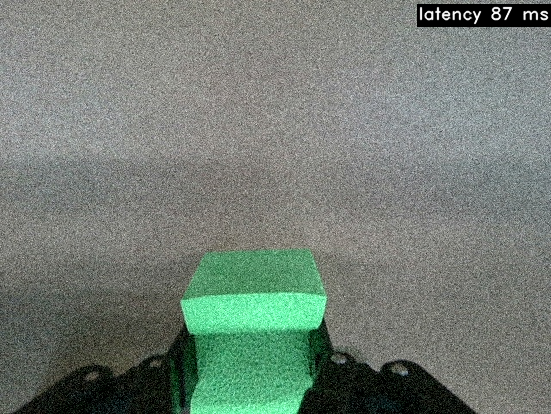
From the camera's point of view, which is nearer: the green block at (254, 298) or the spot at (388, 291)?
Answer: The green block at (254, 298)
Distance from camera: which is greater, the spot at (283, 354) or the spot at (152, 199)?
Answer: The spot at (152, 199)
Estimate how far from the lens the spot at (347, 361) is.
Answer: 11.3 centimeters
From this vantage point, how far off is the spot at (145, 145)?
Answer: 18.0 centimeters
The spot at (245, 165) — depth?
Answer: 18.2 centimeters
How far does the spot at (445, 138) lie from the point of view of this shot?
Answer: 18.1 centimeters
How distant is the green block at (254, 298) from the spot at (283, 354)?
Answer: 2.6 centimeters
